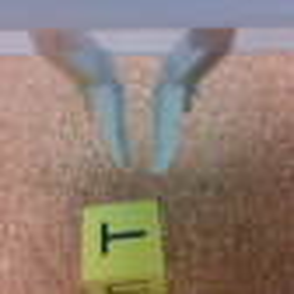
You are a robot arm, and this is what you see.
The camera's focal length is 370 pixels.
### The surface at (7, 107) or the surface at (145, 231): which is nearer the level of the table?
It's the surface at (7, 107).

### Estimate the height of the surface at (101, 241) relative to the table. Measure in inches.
It's 1.3 inches up.

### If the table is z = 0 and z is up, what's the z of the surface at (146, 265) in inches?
It's 1.3 inches up.

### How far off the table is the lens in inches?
It's 7.4 inches up.

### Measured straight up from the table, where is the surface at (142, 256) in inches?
It's 1.3 inches up.

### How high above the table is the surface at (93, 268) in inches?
It's 1.3 inches up.

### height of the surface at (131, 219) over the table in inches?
Its height is 1.3 inches.

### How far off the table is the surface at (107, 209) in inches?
Its height is 1.3 inches.

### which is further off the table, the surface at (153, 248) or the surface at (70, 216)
The surface at (153, 248) is higher.

